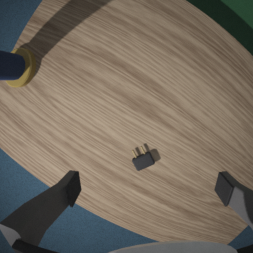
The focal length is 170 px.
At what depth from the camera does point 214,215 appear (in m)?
0.370

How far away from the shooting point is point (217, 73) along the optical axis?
0.964ft

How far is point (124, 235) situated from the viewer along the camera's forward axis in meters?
1.556

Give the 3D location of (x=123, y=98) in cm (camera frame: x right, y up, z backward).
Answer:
(-0.7, 5.4, -31.7)

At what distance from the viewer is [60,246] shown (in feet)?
5.565

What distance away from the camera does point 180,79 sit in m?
0.302

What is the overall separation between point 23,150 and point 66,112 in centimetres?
16.4

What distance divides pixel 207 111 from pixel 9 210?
244.2 cm

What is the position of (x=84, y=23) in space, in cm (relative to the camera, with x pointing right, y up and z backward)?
(-8.8, 21.0, -28.8)

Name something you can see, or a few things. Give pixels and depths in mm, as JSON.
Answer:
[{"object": "charger", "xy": [143, 159], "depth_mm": 328}]

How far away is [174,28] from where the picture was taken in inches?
11.03

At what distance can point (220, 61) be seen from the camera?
0.942 feet

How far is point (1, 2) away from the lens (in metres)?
1.077

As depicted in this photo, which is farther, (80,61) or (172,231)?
(172,231)

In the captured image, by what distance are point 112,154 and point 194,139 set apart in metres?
0.174

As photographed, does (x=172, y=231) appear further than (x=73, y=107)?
Yes

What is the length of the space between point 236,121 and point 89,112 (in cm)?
31.9
